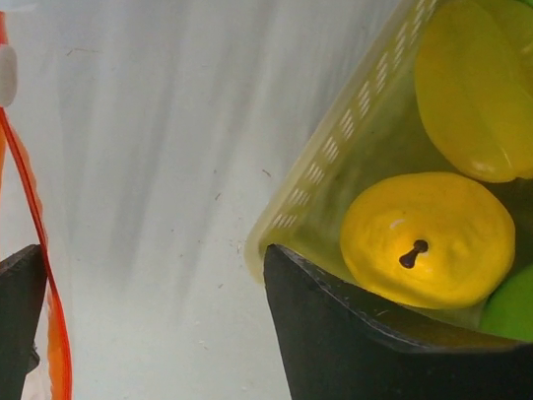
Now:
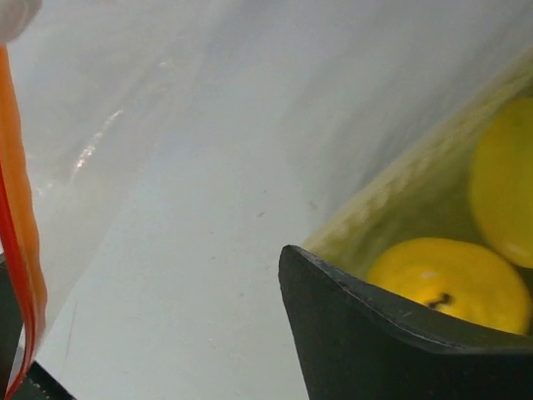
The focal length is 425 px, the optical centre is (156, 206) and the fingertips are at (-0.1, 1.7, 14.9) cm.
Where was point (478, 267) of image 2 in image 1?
[449, 197]
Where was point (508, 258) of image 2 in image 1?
[478, 178]
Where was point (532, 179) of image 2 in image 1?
[480, 86]
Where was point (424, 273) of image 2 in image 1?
[392, 223]
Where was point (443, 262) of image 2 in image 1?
[411, 202]
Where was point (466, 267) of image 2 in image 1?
[436, 201]
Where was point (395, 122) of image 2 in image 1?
[325, 62]
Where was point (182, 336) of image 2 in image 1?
[173, 345]
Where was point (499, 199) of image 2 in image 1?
[453, 116]
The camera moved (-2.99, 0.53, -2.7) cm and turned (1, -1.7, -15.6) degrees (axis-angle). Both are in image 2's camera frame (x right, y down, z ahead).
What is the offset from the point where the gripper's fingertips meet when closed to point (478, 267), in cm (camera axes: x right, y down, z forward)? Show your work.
Match in image 1: (449, 197)
Lens distortion: small
With the camera's turn undone = (449, 197) rotated by (-1, 1.7, 15.6) degrees = (459, 287)
Shift in y = 287 − 267 = 20 px
Pixels from centre = 287 − 206 = 81 px
Depth = (focal length × move down − pixels from centre × move ahead) ÷ shift = (425 × 0.53 − 81 × (-2.7)) ÷ 20 = (225.25 − (-218.7)) ÷ 20 = 443.95 ÷ 20 = 22.2 cm
Right of the camera ≈ 17.1 cm
Down from the camera ≈ 3.2 cm
Offset = (right, down, depth) − fingertips = (17.1, 3.2, 22.2) − (-0.1, 1.7, 14.9) = (17.2, 1.5, 7.3) cm
Between the fingers? no
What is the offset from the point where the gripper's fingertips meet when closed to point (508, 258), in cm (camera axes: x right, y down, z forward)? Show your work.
Match in image 1: (478, 178)
Lens distortion: small
With the camera's turn undone = (478, 178) rotated by (-1, 1.7, 15.6) degrees = (493, 276)
Shift in y = 276 − 258 = 18 px
Pixels from centre = 276 − 206 = 70 px
Depth = (focal length × move down − pixels from centre × move ahead) ÷ shift = (425 × 0.53 − 70 × (-2.7)) ÷ 18 = (225.25 − (-189)) ÷ 18 = 414.25 ÷ 18 = 23.0 cm
Right of the camera ≈ 19.4 cm
Down from the camera ≈ 2.8 cm
Offset = (right, down, depth) − fingertips = (19.4, 2.8, 23.0) − (-0.1, 1.7, 14.9) = (19.5, 1.1, 8.1) cm
Between the fingers? no
